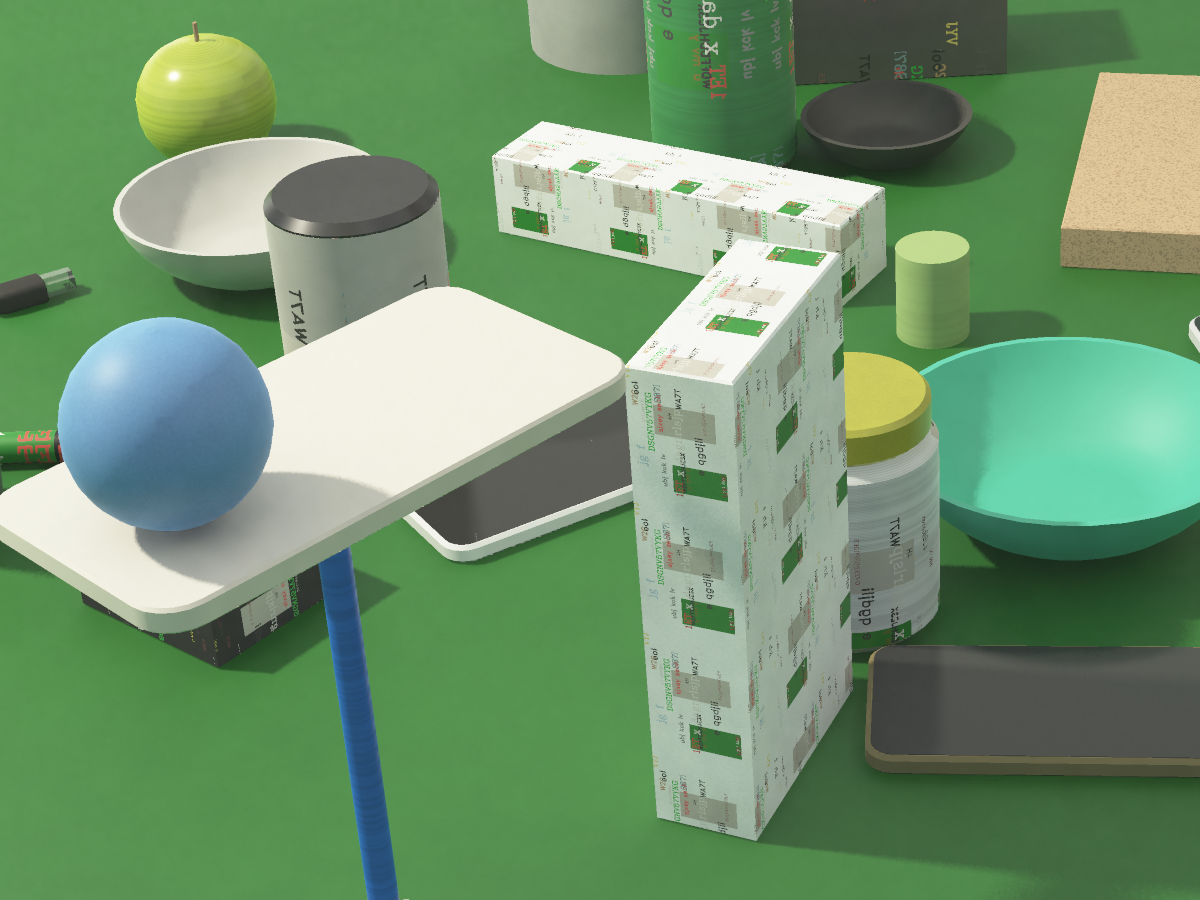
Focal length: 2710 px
Please estimate how far the bowl near (1067, 445) lies from the ball near (165, 424). No need to be exact.
52 cm
What's the distance between the box near (679, 203) and the surface at (217, 23)? No need to be exact.
45 cm
Where along the depth axis is the bowl near (1067, 445), counting from the camera? No need to be exact.
112 cm
the depth at the ball near (165, 424)? No need to be exact.
69 cm
quick q: the box near (679, 203) farther from cam than the surface at (254, 475)? Yes or no?
yes
How much more distant than the surface at (370, 810) is the surface at (250, 222)? No need to be exact.
53 cm
